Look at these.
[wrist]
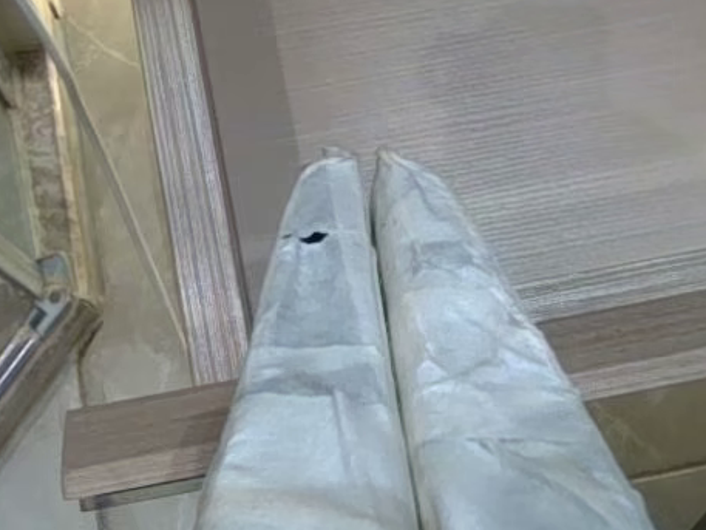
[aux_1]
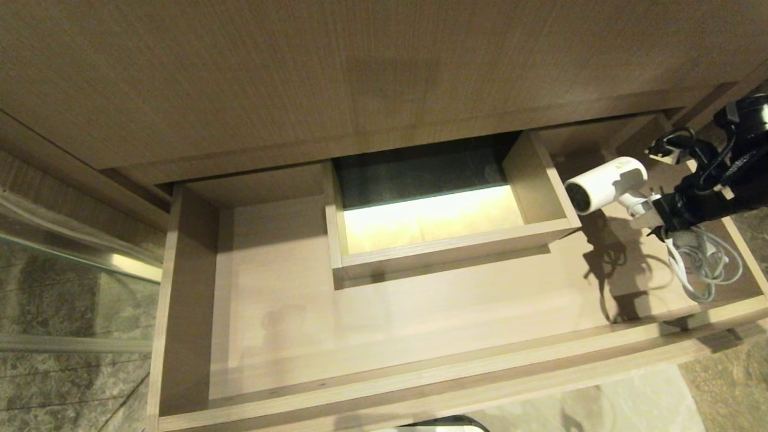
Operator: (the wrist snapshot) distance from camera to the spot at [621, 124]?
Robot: 42.1 centimeters
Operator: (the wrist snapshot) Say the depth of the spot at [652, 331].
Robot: 20.6 centimeters
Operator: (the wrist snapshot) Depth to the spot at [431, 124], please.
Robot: 41.3 centimeters
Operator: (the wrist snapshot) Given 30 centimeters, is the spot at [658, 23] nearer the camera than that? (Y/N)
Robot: N
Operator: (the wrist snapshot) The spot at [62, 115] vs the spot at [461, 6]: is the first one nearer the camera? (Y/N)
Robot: N
